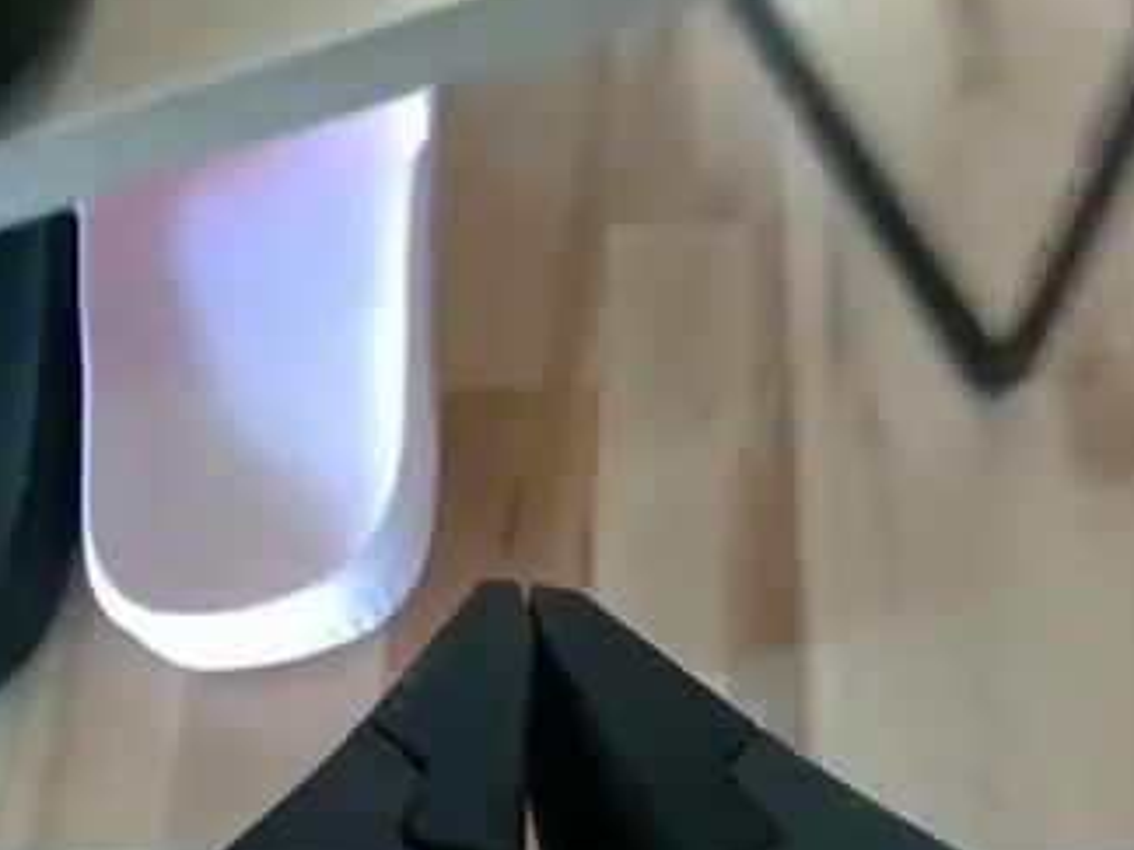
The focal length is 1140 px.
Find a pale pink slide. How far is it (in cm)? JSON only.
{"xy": [257, 260], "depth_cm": 27.5}
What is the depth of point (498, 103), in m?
0.326
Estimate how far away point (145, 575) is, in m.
0.236
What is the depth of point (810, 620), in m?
0.238
